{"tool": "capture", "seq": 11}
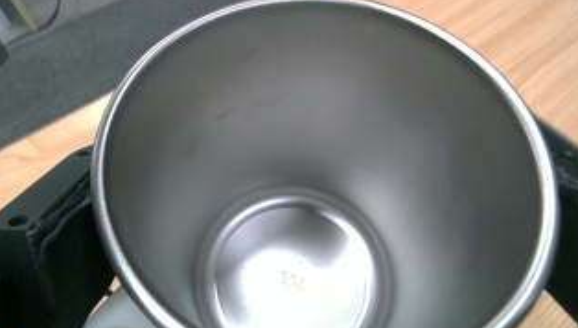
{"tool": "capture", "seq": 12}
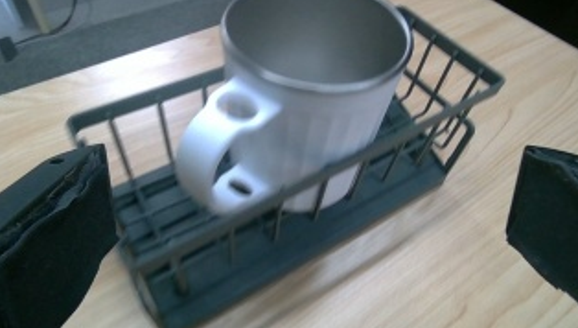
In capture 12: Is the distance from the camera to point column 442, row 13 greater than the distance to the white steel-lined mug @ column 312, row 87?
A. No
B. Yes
B. Yes
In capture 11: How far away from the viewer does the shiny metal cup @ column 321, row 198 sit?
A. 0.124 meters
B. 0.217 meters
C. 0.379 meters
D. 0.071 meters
A. 0.124 meters
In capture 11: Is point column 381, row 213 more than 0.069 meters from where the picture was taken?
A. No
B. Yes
B. Yes
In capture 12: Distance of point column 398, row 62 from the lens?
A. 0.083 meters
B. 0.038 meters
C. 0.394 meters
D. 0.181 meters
D. 0.181 meters
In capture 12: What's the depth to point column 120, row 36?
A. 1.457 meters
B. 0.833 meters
A. 1.457 meters
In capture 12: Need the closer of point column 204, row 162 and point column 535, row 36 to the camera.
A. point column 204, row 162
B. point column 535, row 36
A. point column 204, row 162
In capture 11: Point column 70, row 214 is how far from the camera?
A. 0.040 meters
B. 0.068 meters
B. 0.068 meters
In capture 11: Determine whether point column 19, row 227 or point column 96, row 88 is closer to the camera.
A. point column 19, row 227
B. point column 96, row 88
A. point column 19, row 227
